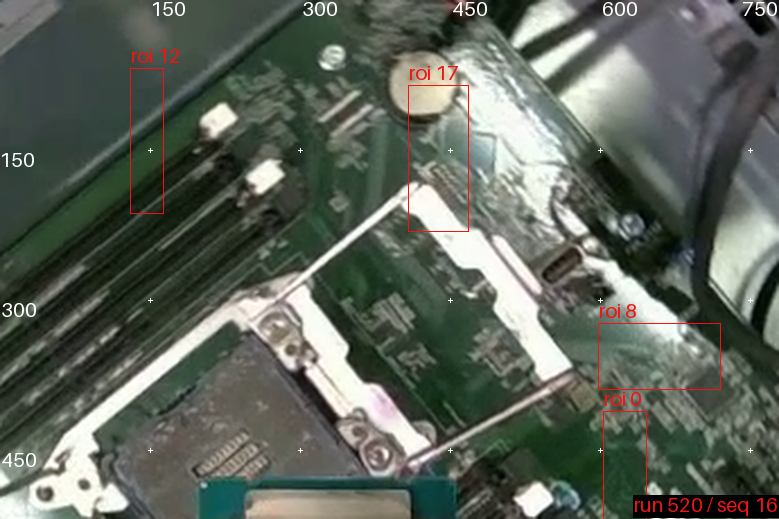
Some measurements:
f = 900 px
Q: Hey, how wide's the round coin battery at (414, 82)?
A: 20 millimeters
